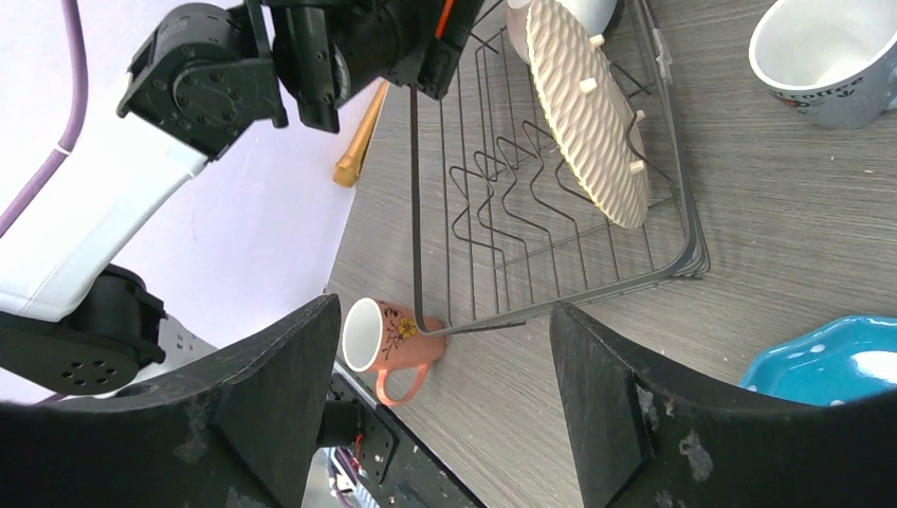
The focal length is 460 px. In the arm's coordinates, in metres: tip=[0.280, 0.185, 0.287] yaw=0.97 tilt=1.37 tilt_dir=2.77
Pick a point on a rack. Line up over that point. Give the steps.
Rack: at (518, 248)
Going straight down, the gripper lands at: (737, 377)
Offset right in the picture ~ -0.184 m
Offset up in the picture ~ 0.154 m
Picture right, in the arm's axes = (cos(yaw), sin(yaw)) = (cos(0.97), sin(0.97)) = (0.565, 0.825)
Picture up, in the arm's axes = (-sin(yaw), cos(yaw)) = (-0.825, 0.565)
Move = offset right * picture right + offset up * picture up = -0.184 * (0.565, 0.825) + 0.154 * (-0.825, 0.565) = (-0.231, -0.065) m
Target = tip + move = (0.280, 0.185) + (-0.231, -0.065) = (0.049, 0.120) m
Distance to move = sqrt((-0.231)**2 + (-0.065)**2) = 0.240 m
Already lined up (within 0.02 m)? 0.240 >= 0.02, so no
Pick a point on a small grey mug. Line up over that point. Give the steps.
Small grey mug: at (823, 41)
Going straight down, the gripper lands at: (737, 377)
Offset right in the picture ~ 0.107 m
Offset up in the picture ~ 0.191 m
Picture right, in the arm's axes = (cos(yaw), sin(yaw)) = (cos(0.97), sin(0.97)) = (0.565, 0.825)
Picture up, in the arm's axes = (-sin(yaw), cos(yaw)) = (-0.825, 0.565)
Move = offset right * picture right + offset up * picture up = 0.107 * (0.565, 0.825) + 0.191 * (-0.825, 0.565) = (-0.097, 0.196) m
Target = tip + move = (0.280, 0.185) + (-0.097, 0.196) = (0.183, 0.381) m
Distance to move = sqrt((-0.097)**2 + 0.196**2) = 0.219 m
Already lined up (within 0.02 m)? 0.219 >= 0.02, so no
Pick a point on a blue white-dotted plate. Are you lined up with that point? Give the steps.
Blue white-dotted plate: at (833, 367)
Going straight down, the gripper lands at: (737, 377)
Offset right in the picture ~ 0.056 m
Offset up in the picture ~ 0.000 m
Picture right, in the arm's axes = (cos(yaw), sin(yaw)) = (cos(0.97), sin(0.97)) = (0.565, 0.825)
Picture up, in the arm's axes = (-sin(yaw), cos(yaw)) = (-0.825, 0.565)
Move = offset right * picture right + offset up * picture up = 0.056 * (0.565, 0.825) + 0.000 * (-0.825, 0.565) = (0.032, 0.046) m
Target = tip + move = (0.280, 0.185) + (0.032, 0.046) = (0.312, 0.231) m
Distance to move = sqrt(0.032**2 + 0.046**2) = 0.056 m
Lined up (within 0.02 m)? 0.056 >= 0.02, so no
